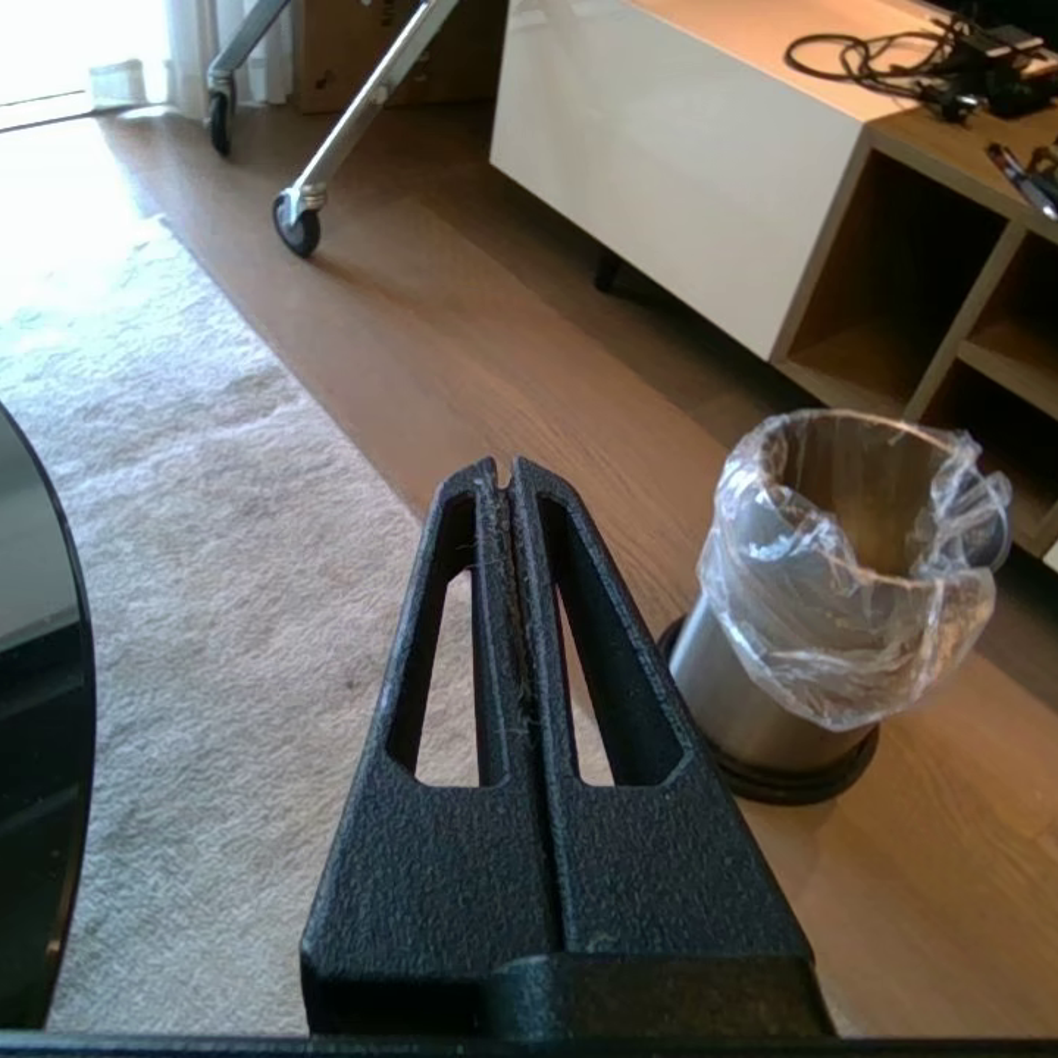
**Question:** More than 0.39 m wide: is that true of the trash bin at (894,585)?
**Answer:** no

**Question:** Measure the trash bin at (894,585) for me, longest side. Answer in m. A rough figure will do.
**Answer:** 0.36 m

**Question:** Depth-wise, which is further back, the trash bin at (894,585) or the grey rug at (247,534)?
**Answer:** the grey rug

